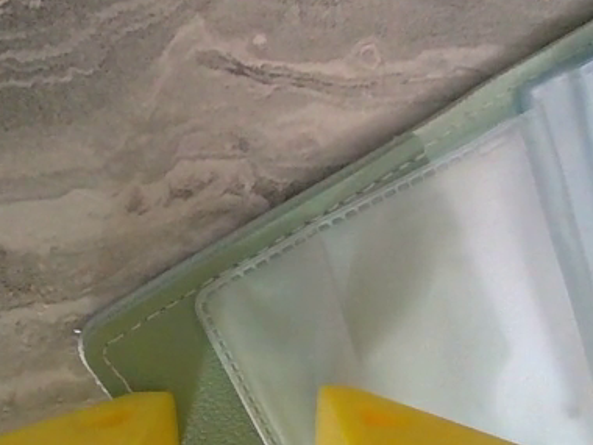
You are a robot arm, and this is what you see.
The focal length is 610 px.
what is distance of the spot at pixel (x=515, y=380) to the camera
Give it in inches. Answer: 4.7
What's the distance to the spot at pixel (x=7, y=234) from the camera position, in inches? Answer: 3.1
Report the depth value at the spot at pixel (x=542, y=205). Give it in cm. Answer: 11.1
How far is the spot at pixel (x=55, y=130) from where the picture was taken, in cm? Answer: 7.7
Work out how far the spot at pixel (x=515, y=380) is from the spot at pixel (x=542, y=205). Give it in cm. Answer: 3.3
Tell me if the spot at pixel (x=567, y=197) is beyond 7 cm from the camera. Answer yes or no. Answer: yes
